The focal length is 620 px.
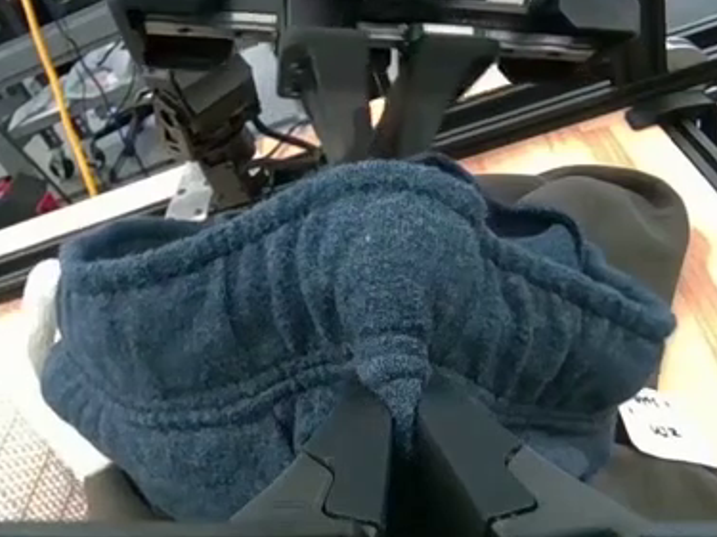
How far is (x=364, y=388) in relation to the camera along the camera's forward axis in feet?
0.317

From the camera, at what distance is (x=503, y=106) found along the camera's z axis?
1.871 feet

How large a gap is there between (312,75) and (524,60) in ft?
0.288

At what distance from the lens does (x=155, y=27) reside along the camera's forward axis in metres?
0.218

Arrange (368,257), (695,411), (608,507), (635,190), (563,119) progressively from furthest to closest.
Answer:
(563,119) > (635,190) > (695,411) > (368,257) > (608,507)

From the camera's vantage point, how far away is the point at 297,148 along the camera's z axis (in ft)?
1.995

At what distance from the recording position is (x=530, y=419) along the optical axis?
0.126 metres

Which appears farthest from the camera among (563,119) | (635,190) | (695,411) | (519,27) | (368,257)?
(563,119)

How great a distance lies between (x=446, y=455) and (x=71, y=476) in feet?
0.945

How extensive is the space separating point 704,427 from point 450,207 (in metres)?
0.254

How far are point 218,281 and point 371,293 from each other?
2.9 cm

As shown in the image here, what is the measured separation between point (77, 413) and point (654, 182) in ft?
1.202

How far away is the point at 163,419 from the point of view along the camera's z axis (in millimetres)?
117

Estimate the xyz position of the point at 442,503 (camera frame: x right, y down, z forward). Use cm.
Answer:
(1.0, 2.9, 7.5)

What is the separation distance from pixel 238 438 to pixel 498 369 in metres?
0.051

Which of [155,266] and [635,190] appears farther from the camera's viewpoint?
[635,190]

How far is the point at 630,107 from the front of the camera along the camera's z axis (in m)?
0.525

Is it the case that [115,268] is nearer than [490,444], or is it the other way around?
[490,444]

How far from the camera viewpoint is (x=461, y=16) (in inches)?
9.23

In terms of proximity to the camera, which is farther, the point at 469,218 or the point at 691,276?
the point at 691,276

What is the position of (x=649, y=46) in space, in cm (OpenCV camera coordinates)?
(23.2, -17.7, 50.7)

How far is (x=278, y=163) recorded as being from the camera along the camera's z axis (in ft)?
1.955

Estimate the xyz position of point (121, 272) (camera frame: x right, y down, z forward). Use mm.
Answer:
(-43, 1, 112)
